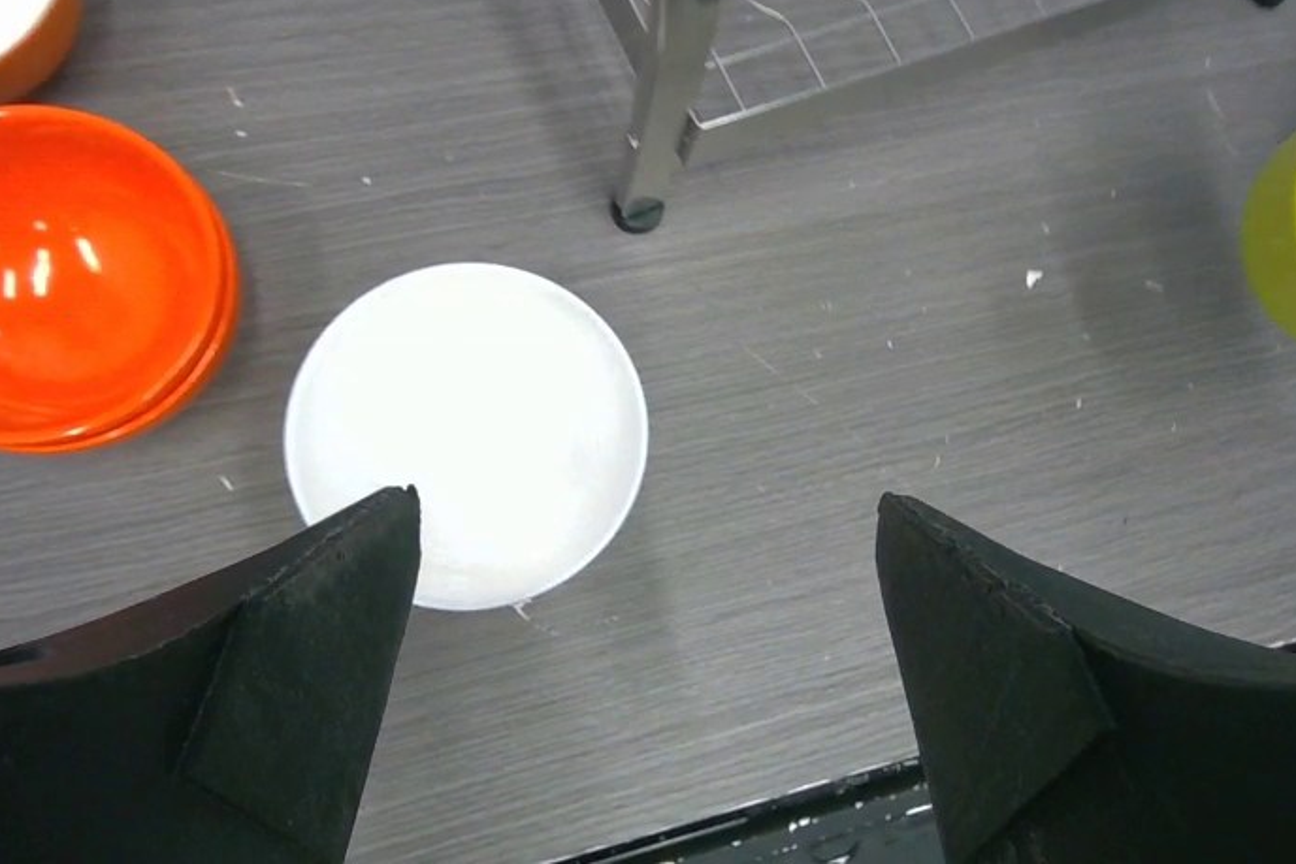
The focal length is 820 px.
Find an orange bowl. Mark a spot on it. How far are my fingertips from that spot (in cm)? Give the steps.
Where the fingertips would meet: pixel (645, 515), depth ≈ 14.9 cm
Orange bowl: pixel (46, 262), depth ≈ 27.7 cm
Forward = object depth - fingertip depth = 27.7 - 14.9 = 12.8 cm
Right of the fingertips ≈ -20.9 cm
Down from the fingertips ≈ -7.1 cm
Total distance = √(forward² + right² + down²) = √(12.8² + (-20.9)² + (-7.1)²) = 25.5 cm
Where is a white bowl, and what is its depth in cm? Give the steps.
Pixel: (468, 388)
Edges: (329, 326), (613, 537)
Size in the image = √((613 - 329)² + (537 - 326)²) = 354 px
Physical size ≈ 11.7 cm
Distance from the camera = focal length × physical size / size in the image = 820 × 11.7 / 354 = 27.1 cm
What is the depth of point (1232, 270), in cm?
40.3
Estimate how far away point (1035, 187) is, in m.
0.396
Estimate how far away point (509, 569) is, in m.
0.265
